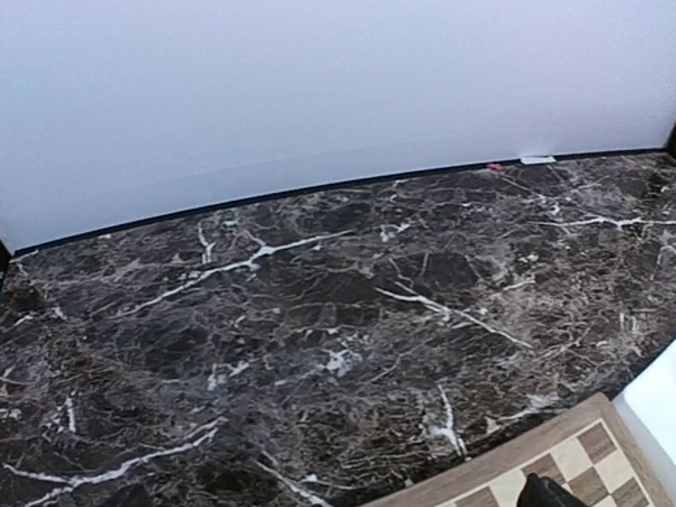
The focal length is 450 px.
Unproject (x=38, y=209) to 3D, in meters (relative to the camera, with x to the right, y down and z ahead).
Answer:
(-0.401, -0.065, 0.508)

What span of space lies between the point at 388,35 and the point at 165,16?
24.9cm

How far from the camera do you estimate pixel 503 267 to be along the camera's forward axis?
482 mm

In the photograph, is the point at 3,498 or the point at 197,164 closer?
the point at 3,498

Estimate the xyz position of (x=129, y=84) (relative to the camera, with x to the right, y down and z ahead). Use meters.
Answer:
(-0.229, -0.191, 0.438)

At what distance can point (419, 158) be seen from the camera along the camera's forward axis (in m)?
0.619

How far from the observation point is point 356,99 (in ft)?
1.738

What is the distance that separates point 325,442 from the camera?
0.352m

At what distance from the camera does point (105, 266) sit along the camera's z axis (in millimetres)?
489

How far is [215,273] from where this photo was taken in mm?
480

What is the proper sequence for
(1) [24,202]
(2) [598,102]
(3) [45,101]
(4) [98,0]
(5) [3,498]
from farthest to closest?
(2) [598,102] > (1) [24,202] > (3) [45,101] > (4) [98,0] > (5) [3,498]

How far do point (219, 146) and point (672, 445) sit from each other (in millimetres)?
603

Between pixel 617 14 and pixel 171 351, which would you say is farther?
pixel 617 14

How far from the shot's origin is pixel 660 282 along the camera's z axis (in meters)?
0.466

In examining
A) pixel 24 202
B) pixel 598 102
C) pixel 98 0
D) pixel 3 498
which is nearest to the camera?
pixel 3 498

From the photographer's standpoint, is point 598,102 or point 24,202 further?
point 598,102

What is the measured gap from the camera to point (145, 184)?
53.6cm

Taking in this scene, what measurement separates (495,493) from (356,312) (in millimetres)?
220

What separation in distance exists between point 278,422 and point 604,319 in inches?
14.17

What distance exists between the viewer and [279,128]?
21.03 inches

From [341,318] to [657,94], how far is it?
692mm

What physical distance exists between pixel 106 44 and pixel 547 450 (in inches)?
22.53

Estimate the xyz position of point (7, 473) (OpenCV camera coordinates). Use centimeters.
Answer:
(-31.8, 20.8, 31.0)
